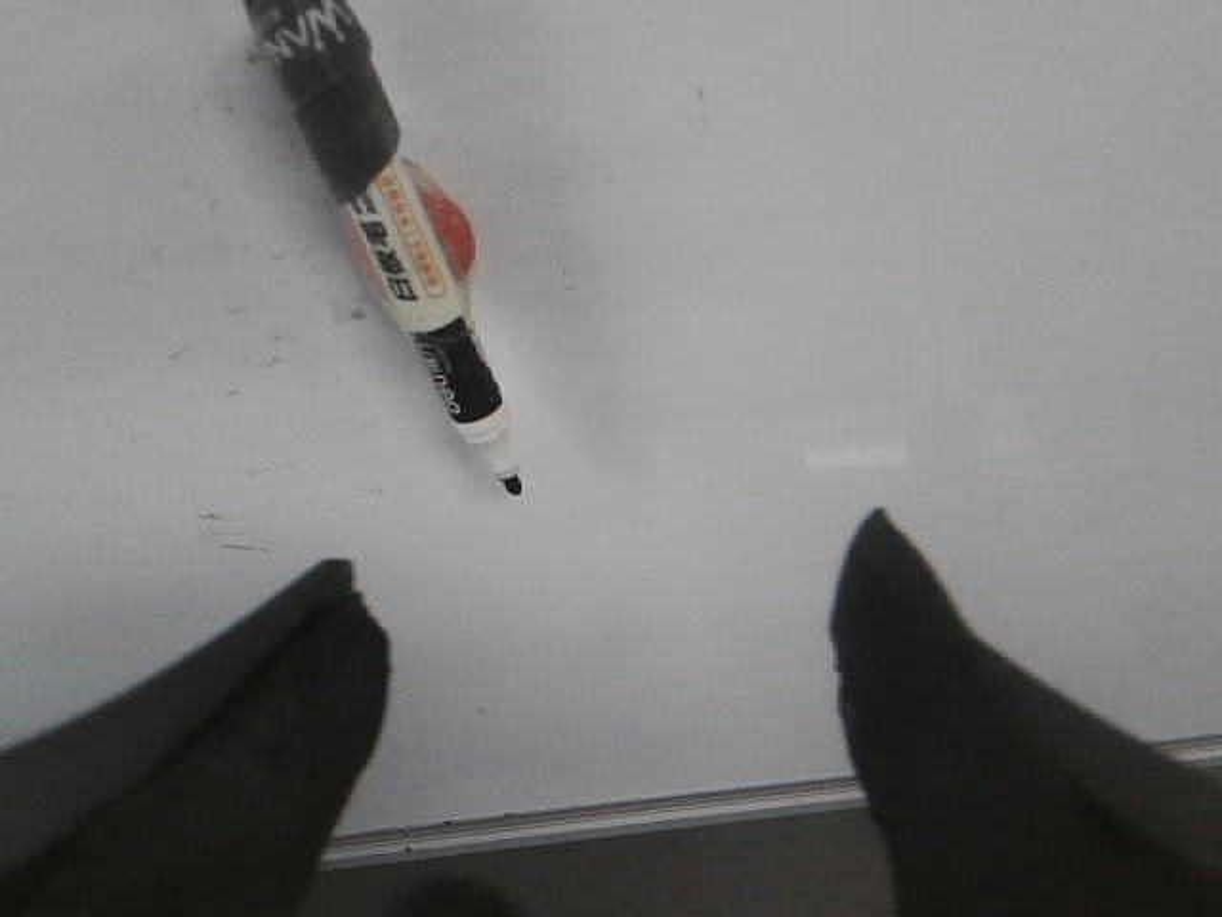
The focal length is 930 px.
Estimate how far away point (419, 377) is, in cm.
25.8
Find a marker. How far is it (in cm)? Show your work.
Position in the image: (413, 239)
Endpoints: (357, 258), (461, 210)
Size in pixels = sqrt((461 - 357)**2 + (258 - 210)**2) = 115 px
Physical size ~ 2.7 cm
Depth = focal length * physical size / size in pixels = 930 * 2.7 / 115 = 21.8 cm
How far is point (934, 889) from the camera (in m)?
0.092
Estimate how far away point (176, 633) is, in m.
0.298
